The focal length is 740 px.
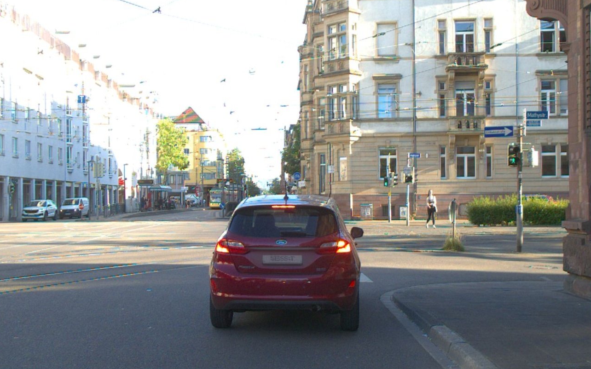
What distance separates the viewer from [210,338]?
308 inches

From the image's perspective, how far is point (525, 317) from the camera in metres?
8.51

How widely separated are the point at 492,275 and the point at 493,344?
7.90 m

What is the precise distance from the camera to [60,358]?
6.86 meters

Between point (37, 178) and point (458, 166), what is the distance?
37.6 meters

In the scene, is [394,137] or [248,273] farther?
[394,137]

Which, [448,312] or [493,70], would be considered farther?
[493,70]

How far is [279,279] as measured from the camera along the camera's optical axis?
769 centimetres

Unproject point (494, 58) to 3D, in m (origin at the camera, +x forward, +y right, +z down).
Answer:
(48.69, 12.99, -7.85)

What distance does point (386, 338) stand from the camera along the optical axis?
7.84 m

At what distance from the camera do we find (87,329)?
27.7 feet

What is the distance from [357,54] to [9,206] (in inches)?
1212

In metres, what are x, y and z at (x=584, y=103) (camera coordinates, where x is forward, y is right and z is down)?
(10.77, 4.17, -1.11)

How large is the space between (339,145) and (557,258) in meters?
32.7

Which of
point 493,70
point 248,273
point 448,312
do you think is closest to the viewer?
point 248,273

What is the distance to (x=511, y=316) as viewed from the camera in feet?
28.2

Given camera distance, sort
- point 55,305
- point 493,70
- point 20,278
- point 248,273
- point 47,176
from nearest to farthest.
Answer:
point 248,273, point 55,305, point 20,278, point 493,70, point 47,176

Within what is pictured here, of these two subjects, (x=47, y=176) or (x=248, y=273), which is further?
(x=47, y=176)

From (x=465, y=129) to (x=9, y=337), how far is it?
4257 cm

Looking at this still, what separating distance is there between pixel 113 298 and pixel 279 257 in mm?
4159

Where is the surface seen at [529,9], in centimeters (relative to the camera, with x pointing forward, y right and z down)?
(1183, 371, -264)

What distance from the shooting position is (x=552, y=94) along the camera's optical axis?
4846 cm

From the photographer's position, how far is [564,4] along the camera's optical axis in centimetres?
1140
